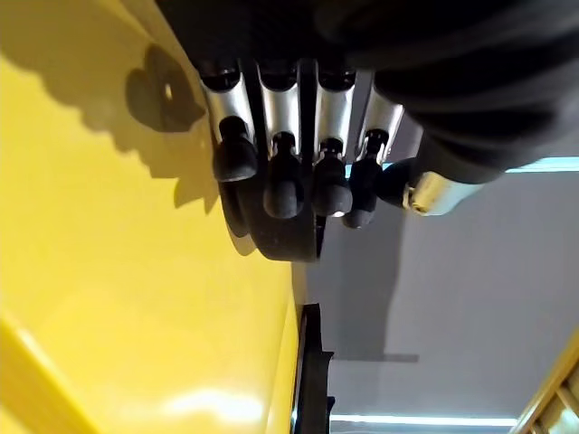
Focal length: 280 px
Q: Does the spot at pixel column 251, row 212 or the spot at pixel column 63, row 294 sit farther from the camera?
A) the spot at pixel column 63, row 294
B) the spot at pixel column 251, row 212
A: B)
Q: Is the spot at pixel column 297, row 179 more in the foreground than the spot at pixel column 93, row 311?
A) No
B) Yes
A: A)
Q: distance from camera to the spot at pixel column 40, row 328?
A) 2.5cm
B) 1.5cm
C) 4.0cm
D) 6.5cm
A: D)
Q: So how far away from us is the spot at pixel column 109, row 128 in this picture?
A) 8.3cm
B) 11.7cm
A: A)
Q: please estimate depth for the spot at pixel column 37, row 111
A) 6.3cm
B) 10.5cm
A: A)
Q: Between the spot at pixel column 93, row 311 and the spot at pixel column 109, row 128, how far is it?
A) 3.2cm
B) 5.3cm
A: B)
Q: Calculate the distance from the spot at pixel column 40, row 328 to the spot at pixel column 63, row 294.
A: 0.9cm
